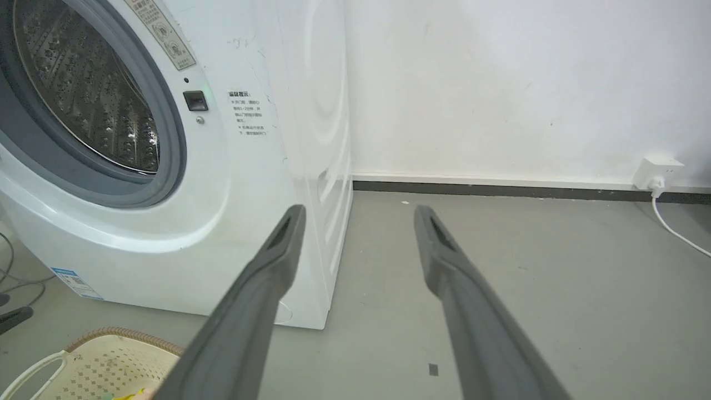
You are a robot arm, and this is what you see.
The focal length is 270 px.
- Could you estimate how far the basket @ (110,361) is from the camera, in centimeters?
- 46 centimeters
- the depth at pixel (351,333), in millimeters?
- 571 millimeters
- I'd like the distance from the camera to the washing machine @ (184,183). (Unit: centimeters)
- 38 centimeters
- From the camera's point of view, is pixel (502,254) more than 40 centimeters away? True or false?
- True
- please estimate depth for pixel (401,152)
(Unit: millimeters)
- 849 millimeters
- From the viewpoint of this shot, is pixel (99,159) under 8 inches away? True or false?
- False
